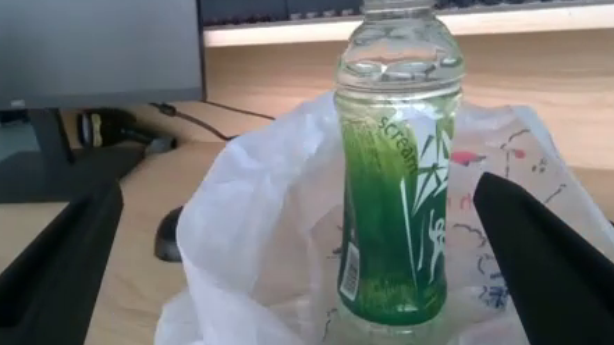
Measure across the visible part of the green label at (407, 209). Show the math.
Real size ~ 5.6 cm
Opposite edges: (344, 210), (446, 209)
Apparent size = sqrt((446 - 344)**2 + (210 - 209)**2) = 102 px
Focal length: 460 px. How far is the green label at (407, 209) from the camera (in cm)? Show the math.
Depth = focal length * real size / apparent size = 460 * 5.6 / 102 = 25.3 cm
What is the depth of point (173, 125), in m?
0.75
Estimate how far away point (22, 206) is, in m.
0.58
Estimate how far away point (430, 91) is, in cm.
21.4
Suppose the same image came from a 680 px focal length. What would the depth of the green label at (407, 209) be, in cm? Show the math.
Depth = focal length * real size / apparent size = 680 * 5.6 / 102 = 37.3 cm
